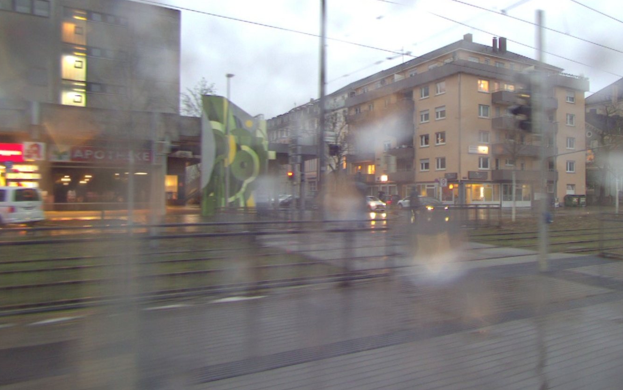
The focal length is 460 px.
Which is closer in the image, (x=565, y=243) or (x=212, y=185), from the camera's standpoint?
(x=565, y=243)

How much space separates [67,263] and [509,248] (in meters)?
9.51

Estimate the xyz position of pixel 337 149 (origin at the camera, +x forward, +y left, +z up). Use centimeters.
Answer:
(1555, -89, 149)

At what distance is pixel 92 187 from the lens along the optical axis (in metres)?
39.8

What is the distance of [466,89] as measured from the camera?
158 feet

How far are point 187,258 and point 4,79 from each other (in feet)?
124

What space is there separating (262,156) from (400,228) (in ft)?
69.0

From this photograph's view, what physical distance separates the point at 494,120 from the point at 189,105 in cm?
3169

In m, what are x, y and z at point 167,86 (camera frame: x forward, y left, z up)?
(52.01, 15.66, 11.44)

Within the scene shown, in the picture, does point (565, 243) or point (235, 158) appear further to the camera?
point (235, 158)

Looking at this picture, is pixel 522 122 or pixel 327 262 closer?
pixel 522 122

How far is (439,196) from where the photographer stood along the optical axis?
168 feet

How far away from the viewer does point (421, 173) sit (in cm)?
5360

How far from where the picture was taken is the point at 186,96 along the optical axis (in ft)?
133

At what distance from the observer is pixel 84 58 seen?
48760 millimetres

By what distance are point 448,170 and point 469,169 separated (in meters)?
3.42

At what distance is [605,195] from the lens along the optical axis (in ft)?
195

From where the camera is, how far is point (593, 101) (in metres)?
73.1

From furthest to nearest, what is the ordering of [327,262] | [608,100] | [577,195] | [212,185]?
[608,100] > [577,195] > [212,185] > [327,262]

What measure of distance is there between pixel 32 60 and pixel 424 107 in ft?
126

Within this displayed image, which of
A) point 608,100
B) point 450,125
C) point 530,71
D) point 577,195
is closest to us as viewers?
point 530,71

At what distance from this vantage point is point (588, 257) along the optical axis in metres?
8.89

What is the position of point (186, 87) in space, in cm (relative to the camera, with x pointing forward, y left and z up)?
(4232, 1102, 923)
